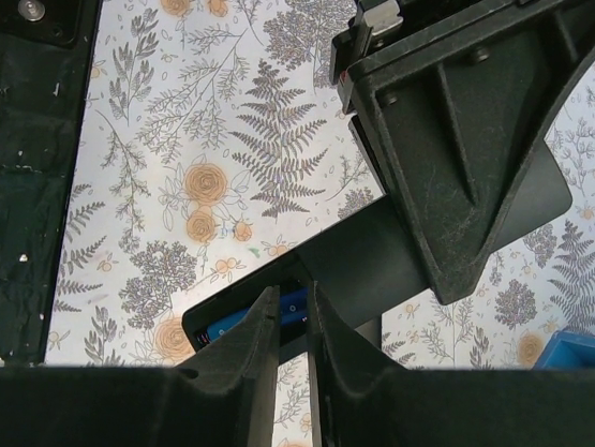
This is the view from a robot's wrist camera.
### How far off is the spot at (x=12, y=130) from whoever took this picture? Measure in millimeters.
approx. 359 millimeters

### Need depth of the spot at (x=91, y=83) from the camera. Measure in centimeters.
approx. 37.7 centimeters

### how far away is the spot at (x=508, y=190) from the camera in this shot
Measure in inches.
approx. 5.4 inches

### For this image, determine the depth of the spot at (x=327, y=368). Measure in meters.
approx. 0.077 meters

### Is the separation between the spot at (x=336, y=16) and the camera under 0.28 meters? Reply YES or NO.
NO

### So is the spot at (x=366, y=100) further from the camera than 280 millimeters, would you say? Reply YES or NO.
NO

